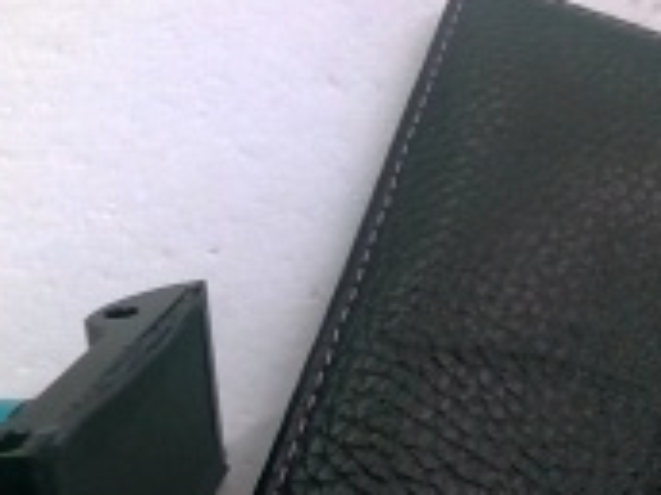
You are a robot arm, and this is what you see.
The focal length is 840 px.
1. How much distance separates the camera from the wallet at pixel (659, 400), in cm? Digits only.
8.9
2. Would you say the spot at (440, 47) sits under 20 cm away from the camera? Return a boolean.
True
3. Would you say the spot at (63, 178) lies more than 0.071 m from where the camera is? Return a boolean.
True
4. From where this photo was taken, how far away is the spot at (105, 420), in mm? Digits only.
69
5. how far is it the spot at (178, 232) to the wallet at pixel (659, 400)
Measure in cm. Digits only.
6.9
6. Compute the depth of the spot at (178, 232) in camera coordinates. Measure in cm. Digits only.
12.1
